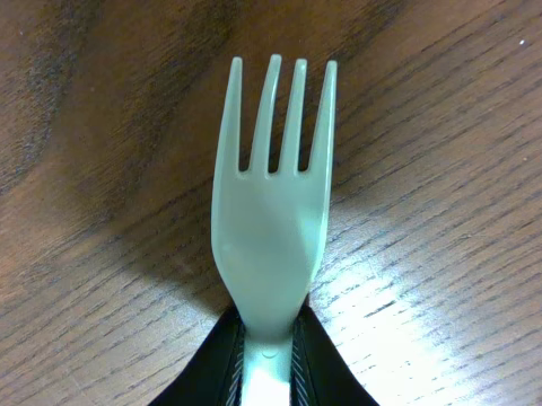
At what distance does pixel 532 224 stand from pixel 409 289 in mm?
32

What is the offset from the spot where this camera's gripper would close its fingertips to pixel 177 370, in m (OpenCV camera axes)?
(-0.025, 0.013, 0.008)

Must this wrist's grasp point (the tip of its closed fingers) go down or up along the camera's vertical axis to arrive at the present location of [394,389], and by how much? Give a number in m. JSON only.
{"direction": "down", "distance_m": 0.019}

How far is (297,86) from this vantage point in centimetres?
7.3

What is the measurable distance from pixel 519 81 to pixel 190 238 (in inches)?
3.06

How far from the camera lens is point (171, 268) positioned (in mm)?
91

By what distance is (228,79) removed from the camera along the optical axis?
7.4 centimetres

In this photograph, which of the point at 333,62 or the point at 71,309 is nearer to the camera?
the point at 333,62

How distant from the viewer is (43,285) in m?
0.09

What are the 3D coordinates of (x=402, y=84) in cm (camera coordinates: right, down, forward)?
(2.6, -2.4, 7.4)

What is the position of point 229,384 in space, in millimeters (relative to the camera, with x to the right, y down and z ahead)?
(-8, 35, 70)

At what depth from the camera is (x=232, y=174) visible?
7.8 cm

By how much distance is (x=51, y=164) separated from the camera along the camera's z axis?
0.265 feet

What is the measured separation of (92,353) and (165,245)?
0.139ft

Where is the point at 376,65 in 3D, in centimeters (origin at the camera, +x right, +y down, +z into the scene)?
(2.1, -2.7, 7.3)

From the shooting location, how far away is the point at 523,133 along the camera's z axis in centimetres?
7.7

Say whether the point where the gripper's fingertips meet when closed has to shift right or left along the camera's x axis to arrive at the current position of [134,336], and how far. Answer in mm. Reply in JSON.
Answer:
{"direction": "left", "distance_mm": 35}

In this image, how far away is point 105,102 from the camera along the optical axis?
0.248ft

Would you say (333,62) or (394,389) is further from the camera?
(394,389)

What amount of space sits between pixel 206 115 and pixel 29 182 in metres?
0.04

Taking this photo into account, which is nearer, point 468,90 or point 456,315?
point 468,90

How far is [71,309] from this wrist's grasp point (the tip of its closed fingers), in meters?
0.05

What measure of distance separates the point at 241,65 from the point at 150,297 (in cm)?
6.1

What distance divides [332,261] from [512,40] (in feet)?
0.19

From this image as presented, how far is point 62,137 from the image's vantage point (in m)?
0.08
